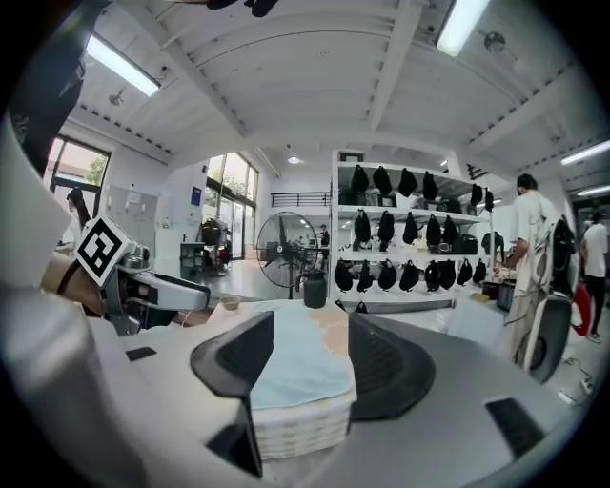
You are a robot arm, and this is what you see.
**Question:** how much further is pixel (224, 260) than pixel (399, 274) from the cam
Report lengths in centimetres.
**Answer:** 288.6 centimeters

**Question:** camera to pixel (430, 224) longer than camera to pixel (187, 167)?
**Answer:** nope

**Question:** Distance of pixel (427, 213) relative to pixel (224, 260)? Report lengths in centimetres.
**Answer:** 476.3 centimeters

**Question:** So how far away from us is pixel (266, 347) in this picture? Report lengths in centimetres.
**Answer:** 8.2 centimeters

